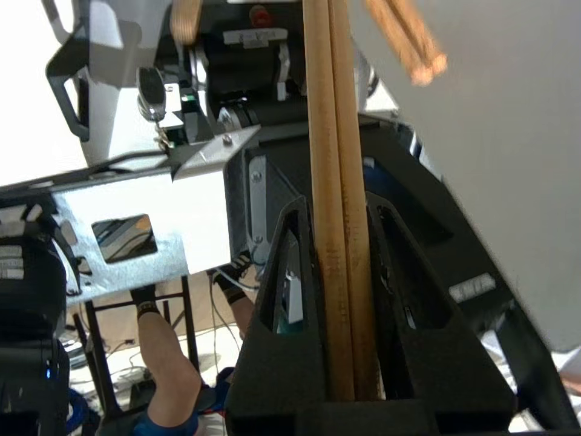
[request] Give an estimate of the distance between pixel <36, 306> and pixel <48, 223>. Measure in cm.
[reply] Around 8.1 centimeters
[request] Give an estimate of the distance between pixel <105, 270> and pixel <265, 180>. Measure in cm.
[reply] Around 19.3 centimeters
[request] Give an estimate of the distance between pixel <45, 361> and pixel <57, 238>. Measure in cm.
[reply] Around 11.5 centimeters
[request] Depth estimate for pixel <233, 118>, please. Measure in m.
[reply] Around 0.464 meters
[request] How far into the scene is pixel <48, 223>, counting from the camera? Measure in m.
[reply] Around 0.365 meters
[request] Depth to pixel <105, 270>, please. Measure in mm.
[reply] Around 416 millimeters
